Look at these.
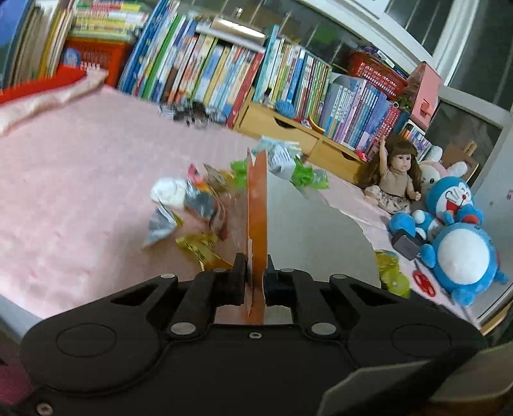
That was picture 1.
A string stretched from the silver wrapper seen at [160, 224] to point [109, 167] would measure 12.2 centimeters.
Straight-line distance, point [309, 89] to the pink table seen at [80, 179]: 66.4 centimeters.
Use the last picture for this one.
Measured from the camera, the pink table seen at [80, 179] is 22.6 centimeters away.
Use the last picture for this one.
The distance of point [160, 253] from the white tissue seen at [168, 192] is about 6.9 centimeters.
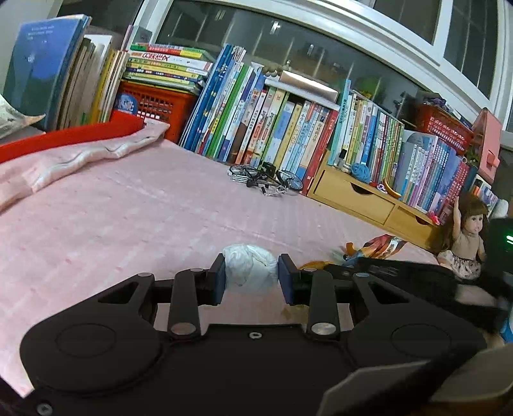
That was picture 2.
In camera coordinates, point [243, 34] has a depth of 74.3 centimeters.
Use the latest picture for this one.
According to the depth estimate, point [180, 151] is 54.7 centimeters from the camera.
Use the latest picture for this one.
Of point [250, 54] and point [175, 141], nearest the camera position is point [175, 141].
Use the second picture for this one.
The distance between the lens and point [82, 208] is 22.9 centimeters.
